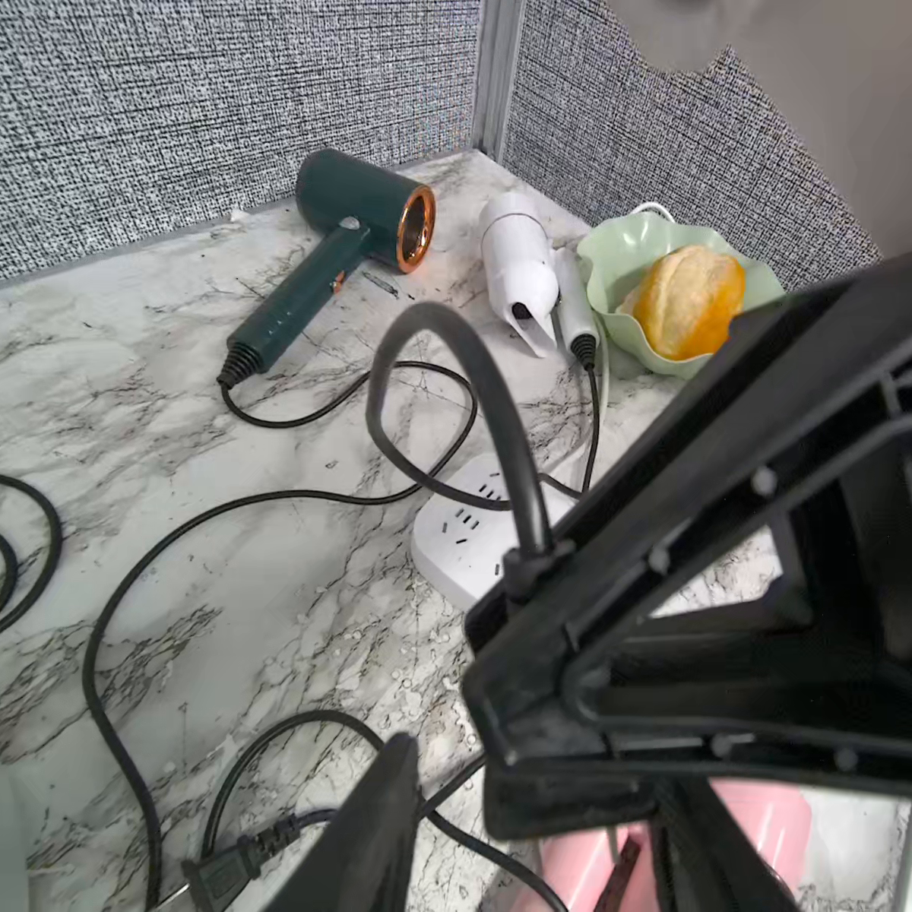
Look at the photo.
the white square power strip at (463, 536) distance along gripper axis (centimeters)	20.0
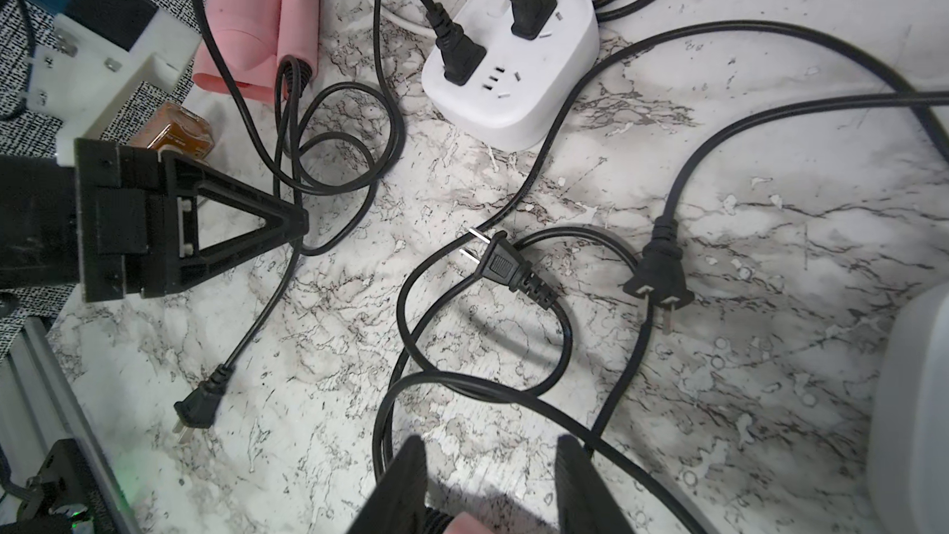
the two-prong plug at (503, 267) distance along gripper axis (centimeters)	11.6
